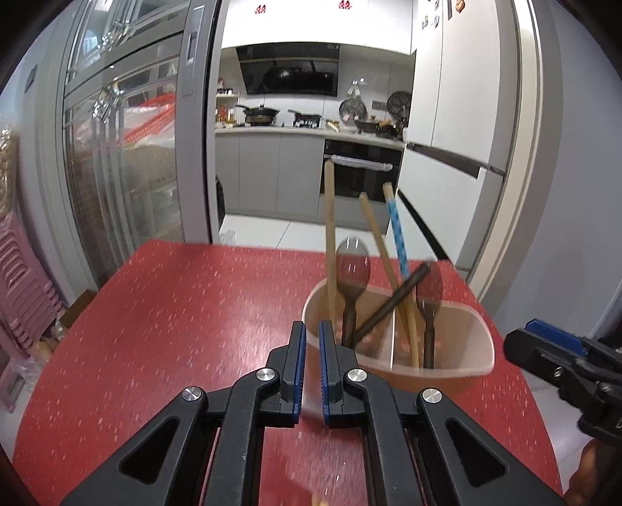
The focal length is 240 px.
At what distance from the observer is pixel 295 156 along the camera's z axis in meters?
1.674

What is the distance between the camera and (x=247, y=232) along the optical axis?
5.762ft

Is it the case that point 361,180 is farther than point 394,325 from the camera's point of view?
Yes

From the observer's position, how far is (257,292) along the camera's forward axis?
380 mm

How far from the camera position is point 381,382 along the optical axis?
7.3 centimetres

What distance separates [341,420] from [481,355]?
16.0 centimetres

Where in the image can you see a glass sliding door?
(128, 156)

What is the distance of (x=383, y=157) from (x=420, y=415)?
5.981 feet

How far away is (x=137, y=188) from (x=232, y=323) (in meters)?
0.525

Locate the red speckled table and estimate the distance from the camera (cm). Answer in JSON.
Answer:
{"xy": [175, 312], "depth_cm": 31.9}

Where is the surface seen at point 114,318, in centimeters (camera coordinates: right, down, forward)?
(-32.1, 8.3, 28.2)

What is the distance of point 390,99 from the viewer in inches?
66.88

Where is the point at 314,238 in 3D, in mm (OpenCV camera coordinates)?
(4, -207, 1775)

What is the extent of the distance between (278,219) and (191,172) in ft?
5.199

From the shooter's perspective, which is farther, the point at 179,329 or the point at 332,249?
the point at 179,329

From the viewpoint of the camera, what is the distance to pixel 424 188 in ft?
2.747

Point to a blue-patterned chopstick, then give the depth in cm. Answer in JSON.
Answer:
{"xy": [399, 233], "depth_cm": 18.9}

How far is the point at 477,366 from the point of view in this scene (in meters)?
0.153

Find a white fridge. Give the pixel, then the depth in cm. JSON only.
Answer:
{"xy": [459, 117], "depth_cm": 51.2}

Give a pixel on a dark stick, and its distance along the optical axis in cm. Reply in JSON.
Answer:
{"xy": [392, 304], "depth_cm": 18.8}

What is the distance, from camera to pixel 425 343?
0.189 meters

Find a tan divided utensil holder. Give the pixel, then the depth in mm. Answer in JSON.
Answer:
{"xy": [446, 350], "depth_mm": 199}

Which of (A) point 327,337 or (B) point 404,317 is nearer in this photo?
(A) point 327,337
